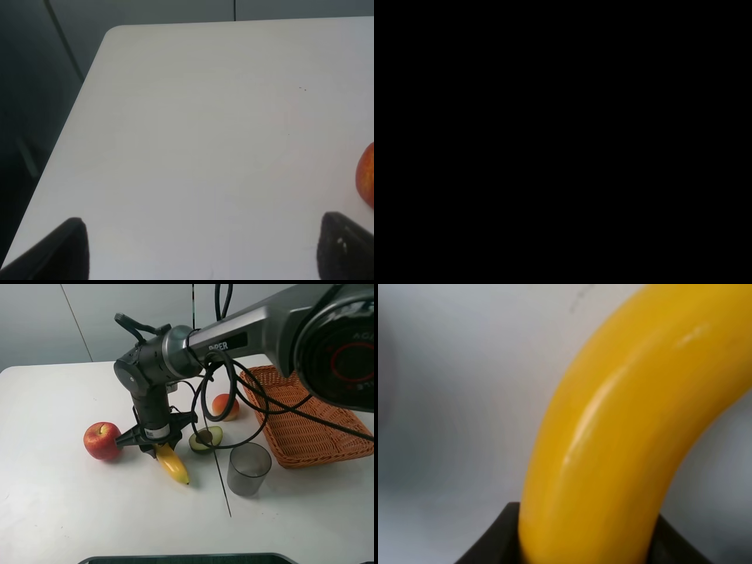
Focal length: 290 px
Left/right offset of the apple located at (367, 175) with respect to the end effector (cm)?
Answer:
Roughly 19.5 cm to the right.
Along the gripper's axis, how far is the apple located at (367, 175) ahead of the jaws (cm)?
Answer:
About 18.1 cm, forward only.
